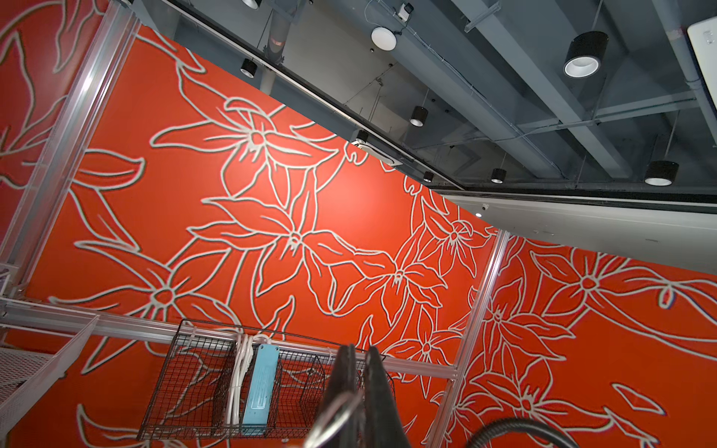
What's the z-distance of pixel column 132, row 93 from the camera (centimetres)? Answer in a sentence. The camera's distance to pixel column 132, row 93 comes out to 49.3 cm.
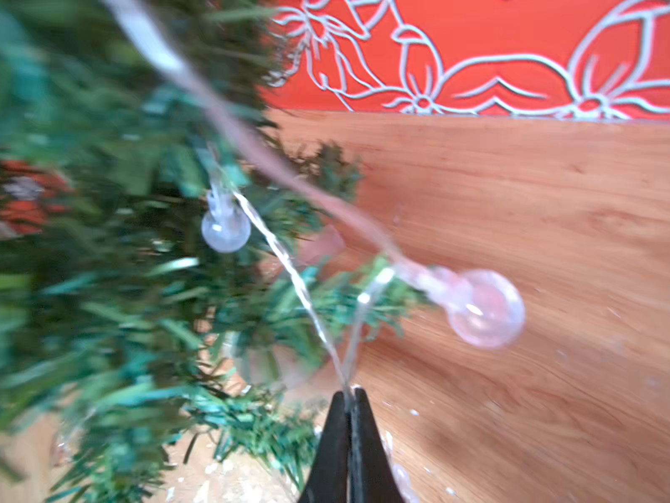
What's the z-distance of pixel column 550, row 130 from the camera (centimetres)? Answer in a sentence. The camera's distance to pixel column 550, row 130 comes out to 34.6 cm.
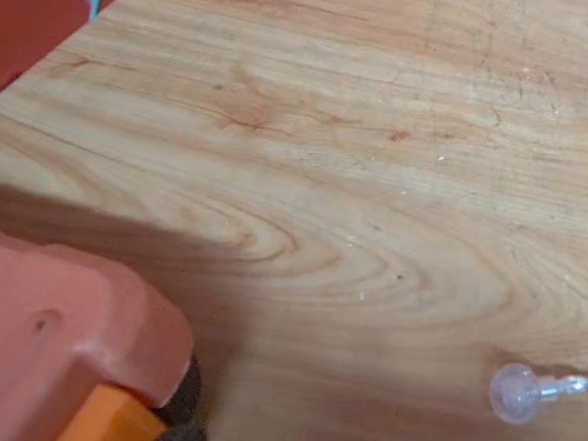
What's the z-distance of pixel column 41, row 0 from the camera (centimetres)? Answer in a sentence. The camera's distance to pixel column 41, row 0 comes out to 35.6 cm.
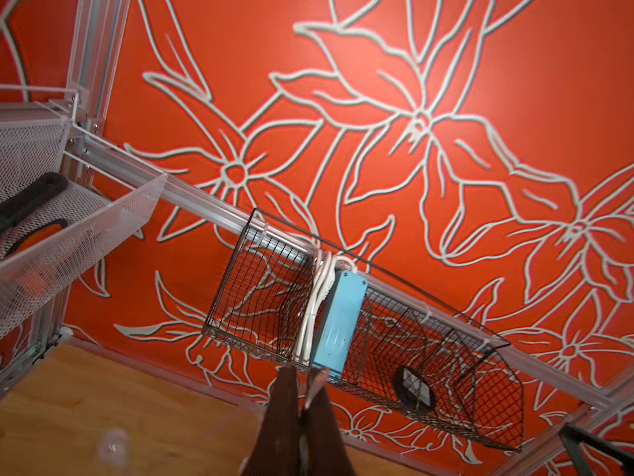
What's the z-distance of pixel column 28, row 92 from the camera (centimetres)? Answer in a sentence. The camera's distance to pixel column 28, row 92 comes out to 27.4 cm.
